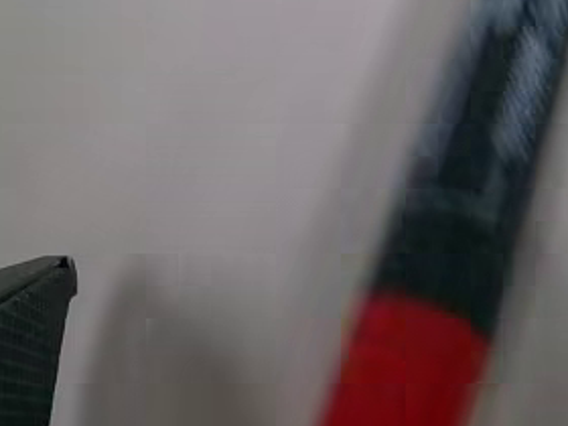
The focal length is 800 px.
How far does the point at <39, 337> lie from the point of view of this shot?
89 mm
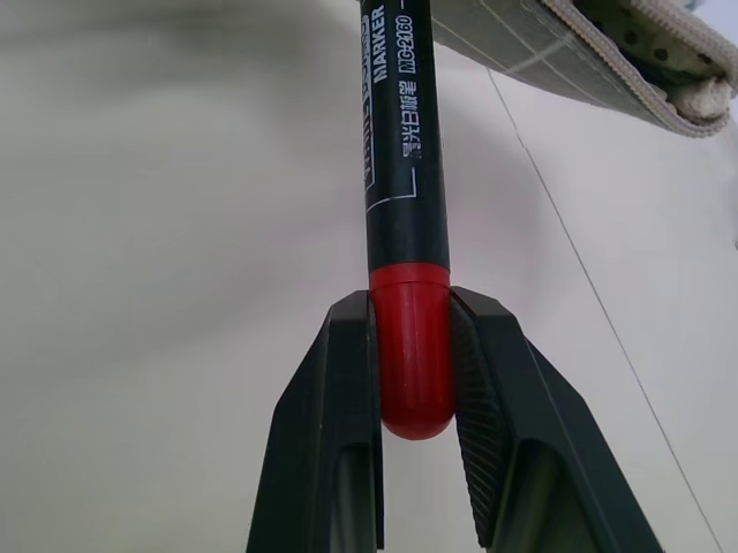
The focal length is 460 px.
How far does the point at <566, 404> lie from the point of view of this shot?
63 mm
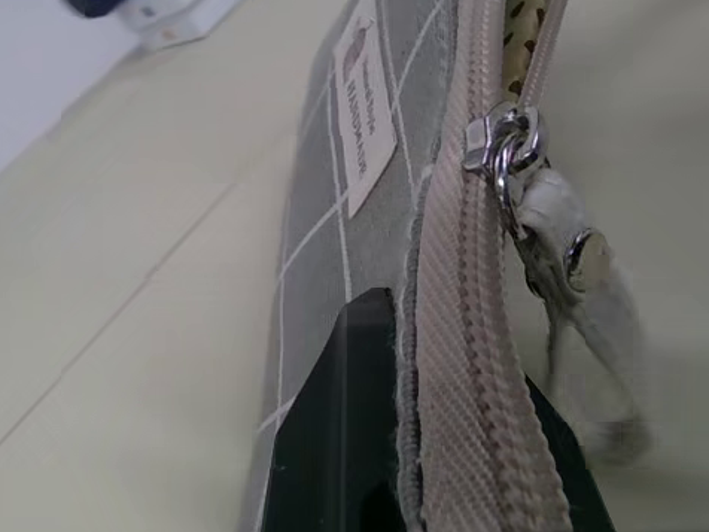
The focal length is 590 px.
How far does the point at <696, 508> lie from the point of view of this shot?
108 mm
